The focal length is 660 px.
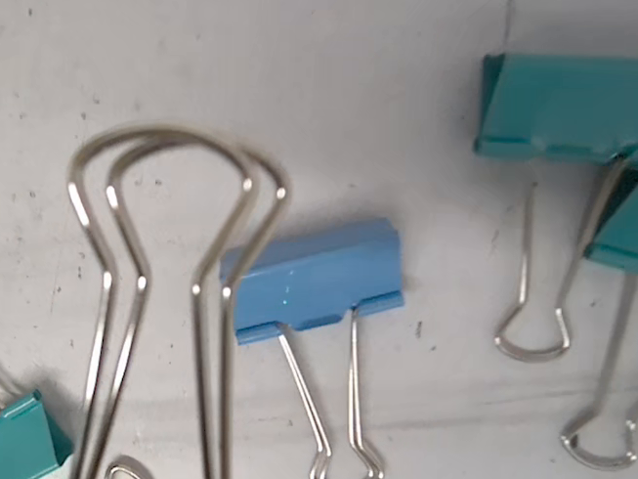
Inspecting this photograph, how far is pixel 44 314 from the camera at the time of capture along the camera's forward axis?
20.3cm

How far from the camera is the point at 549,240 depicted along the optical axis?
21.7 centimetres

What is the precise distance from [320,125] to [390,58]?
1.00 inches

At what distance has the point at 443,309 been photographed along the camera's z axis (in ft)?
0.705

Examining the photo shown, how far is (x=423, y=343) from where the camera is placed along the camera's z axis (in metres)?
0.215

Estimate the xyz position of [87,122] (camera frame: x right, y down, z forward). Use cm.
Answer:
(-7.3, -3.5, 20.3)

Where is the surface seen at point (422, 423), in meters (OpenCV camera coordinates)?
(0.030, 0.054, 0.216)

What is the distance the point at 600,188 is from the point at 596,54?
34 millimetres

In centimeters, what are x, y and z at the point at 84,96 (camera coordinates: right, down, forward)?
(-7.4, -4.3, 20.2)

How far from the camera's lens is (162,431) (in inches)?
8.20

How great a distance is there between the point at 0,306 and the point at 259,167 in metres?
0.095

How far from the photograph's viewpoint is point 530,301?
0.712 ft

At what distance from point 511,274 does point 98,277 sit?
12.5cm

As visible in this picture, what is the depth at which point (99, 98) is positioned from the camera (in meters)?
0.203

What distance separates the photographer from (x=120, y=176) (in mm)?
202

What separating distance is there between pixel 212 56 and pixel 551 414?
5.62 inches

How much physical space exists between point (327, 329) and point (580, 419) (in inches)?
3.01

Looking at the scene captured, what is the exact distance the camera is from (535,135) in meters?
0.206
